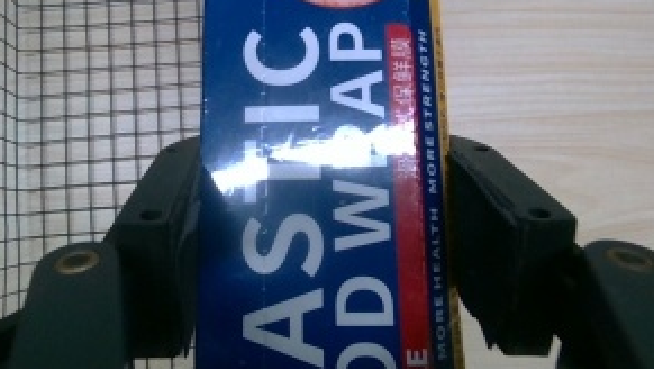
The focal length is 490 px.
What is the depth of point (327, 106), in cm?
9.1
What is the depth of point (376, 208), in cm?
8.7
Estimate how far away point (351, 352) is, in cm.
8.2
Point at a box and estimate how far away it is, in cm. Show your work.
Location: (327, 327)
Endpoints: (203, 141), (443, 141)
Apparent size = 443 - 203 = 240 px
Physical size: about 4.4 cm
Distance from the camera = focal length * physical size / apparent size = 490 * 4.4 / 240 = 9.0 cm
